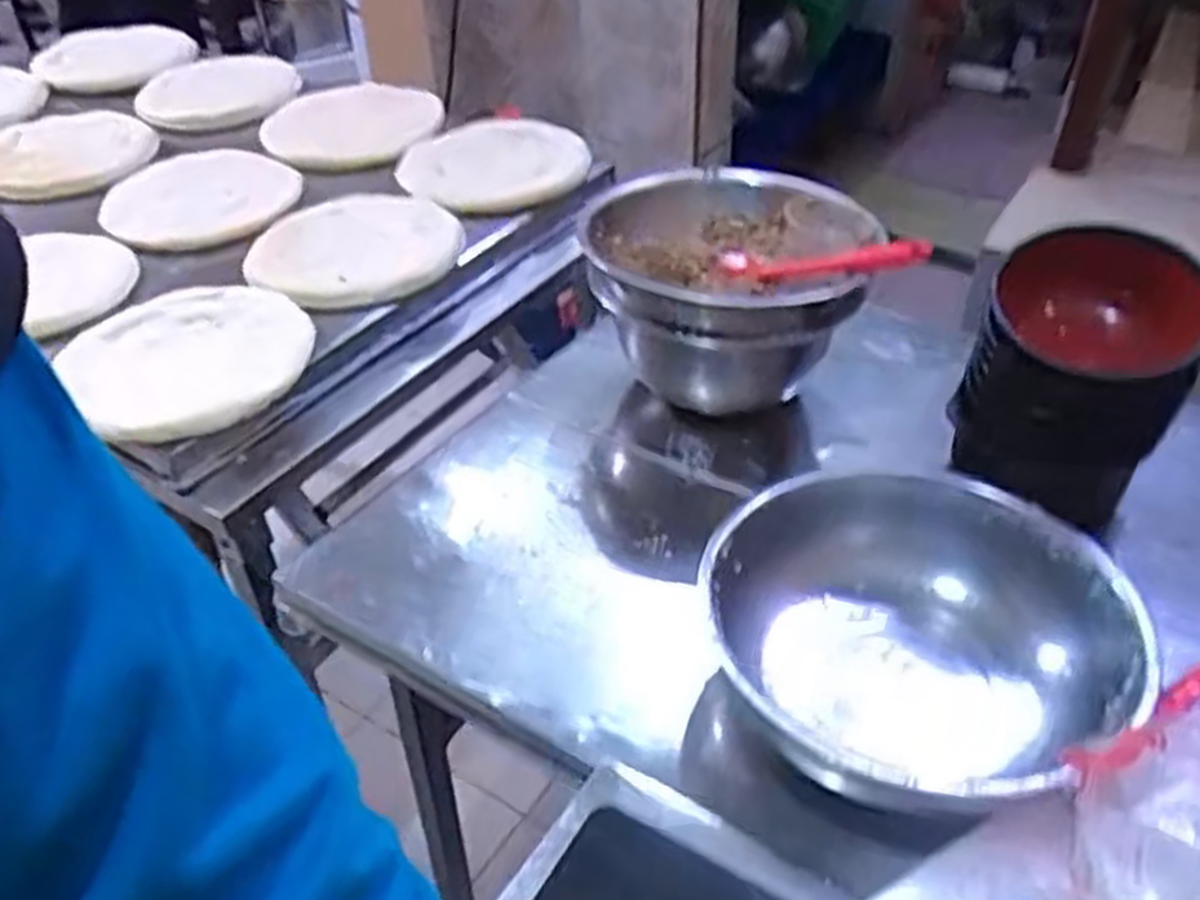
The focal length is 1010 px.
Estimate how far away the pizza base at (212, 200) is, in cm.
103.1
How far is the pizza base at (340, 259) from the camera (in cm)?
94.8
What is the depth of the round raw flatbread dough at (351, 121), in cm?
116.6
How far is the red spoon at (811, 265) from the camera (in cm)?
79.4
